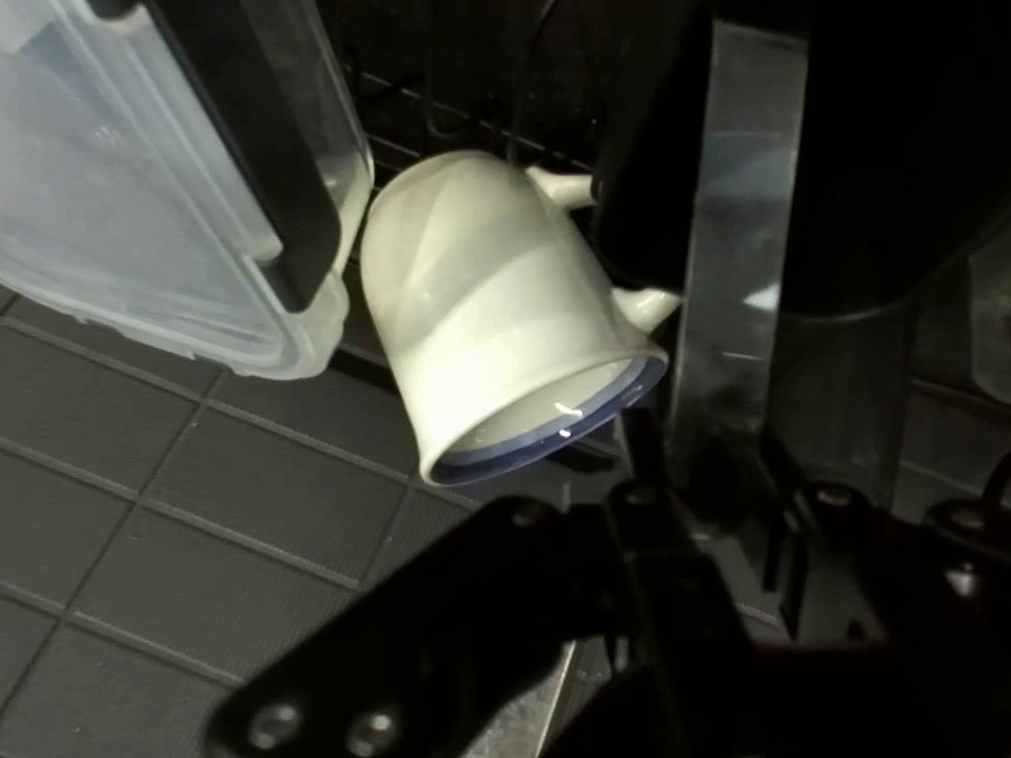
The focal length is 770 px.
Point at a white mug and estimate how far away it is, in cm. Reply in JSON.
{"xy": [501, 293], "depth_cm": 23.4}
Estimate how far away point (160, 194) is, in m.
0.17
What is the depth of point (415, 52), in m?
0.27
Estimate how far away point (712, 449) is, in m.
0.15
